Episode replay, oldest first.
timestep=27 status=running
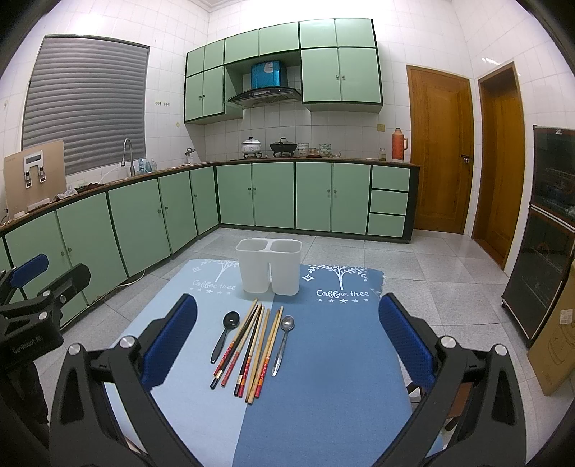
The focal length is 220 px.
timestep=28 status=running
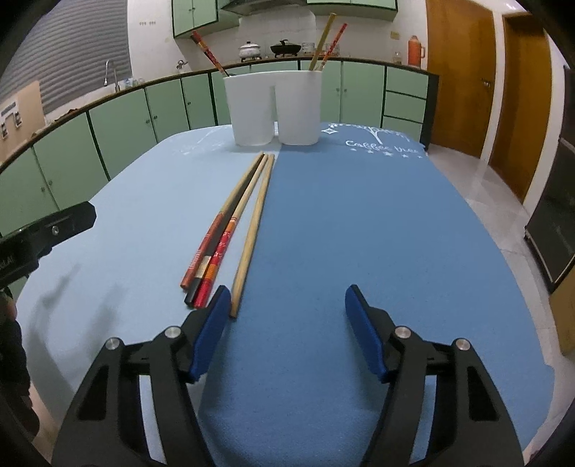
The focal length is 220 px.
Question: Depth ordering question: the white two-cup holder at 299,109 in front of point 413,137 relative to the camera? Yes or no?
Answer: Yes.

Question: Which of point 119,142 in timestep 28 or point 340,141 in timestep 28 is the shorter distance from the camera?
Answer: Point 340,141 in timestep 28.

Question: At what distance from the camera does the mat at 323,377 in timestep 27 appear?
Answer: 1 ft.

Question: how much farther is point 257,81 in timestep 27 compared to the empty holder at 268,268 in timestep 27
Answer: 5 ft.

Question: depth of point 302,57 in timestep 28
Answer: 5 ft.

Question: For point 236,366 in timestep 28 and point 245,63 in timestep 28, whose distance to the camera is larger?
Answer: Point 245,63 in timestep 28.

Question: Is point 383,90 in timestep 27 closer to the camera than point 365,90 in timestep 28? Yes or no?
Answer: No.

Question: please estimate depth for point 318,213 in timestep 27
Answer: 7 ft.

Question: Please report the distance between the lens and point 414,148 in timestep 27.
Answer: 7 ft.

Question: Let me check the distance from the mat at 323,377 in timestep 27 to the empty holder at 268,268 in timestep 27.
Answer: 1 ft.

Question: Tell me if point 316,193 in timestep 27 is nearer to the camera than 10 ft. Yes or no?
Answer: Yes.

